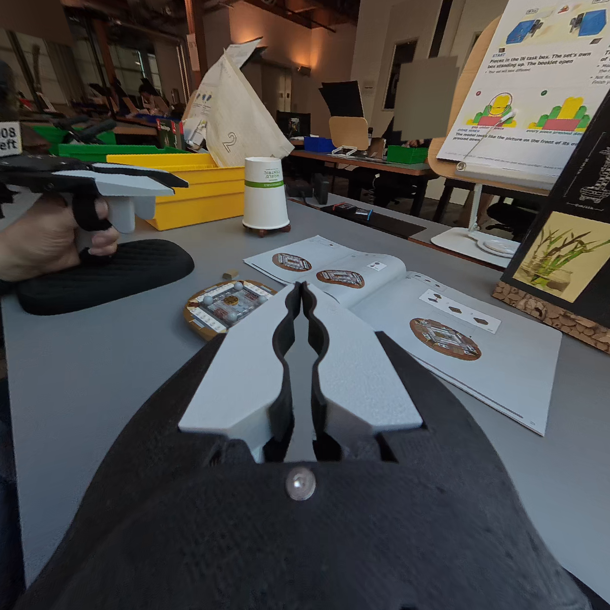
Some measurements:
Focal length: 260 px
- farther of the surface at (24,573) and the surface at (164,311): the surface at (164,311)
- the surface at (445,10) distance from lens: 3.376 meters
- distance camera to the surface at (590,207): 0.261 meters
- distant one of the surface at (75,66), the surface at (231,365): the surface at (75,66)
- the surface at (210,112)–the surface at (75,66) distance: 6.842 meters
